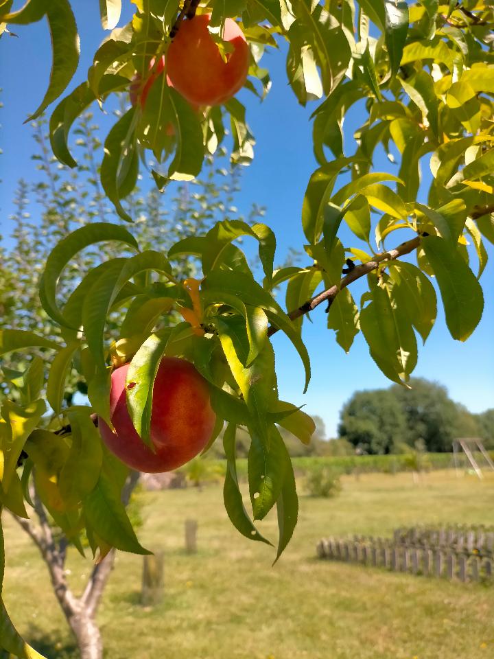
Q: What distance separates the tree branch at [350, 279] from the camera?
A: Approx. 61.0 centimetres
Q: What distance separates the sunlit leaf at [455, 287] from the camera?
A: Approx. 56.3 centimetres
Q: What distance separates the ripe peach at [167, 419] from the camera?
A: Approx. 53.8 centimetres
